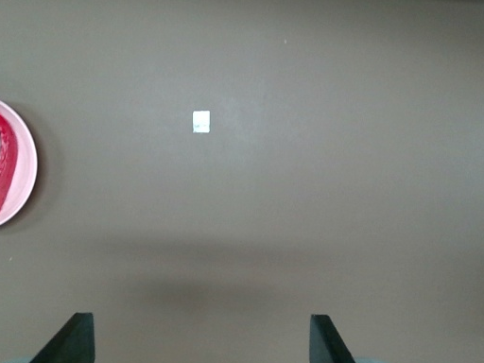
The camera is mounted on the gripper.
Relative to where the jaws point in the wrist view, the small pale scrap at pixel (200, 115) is 13 cm up.
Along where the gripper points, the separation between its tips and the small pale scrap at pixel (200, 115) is 39 cm.
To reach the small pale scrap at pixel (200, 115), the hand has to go left.
